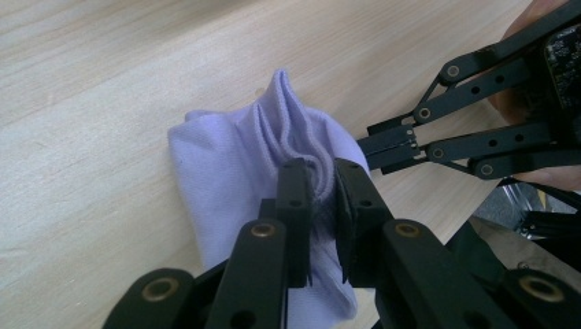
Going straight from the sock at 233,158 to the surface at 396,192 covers 12 cm.
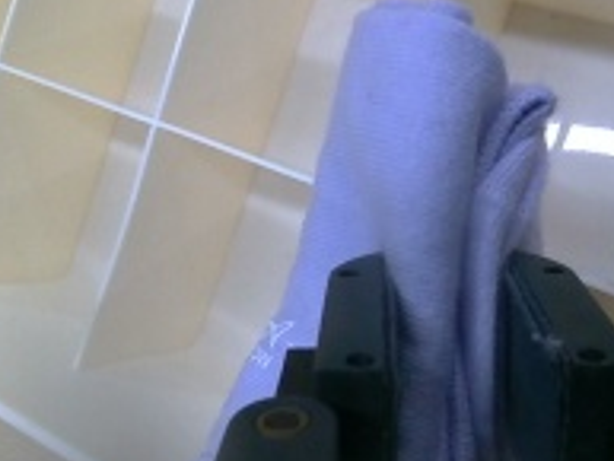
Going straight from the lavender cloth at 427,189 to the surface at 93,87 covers 16 cm.
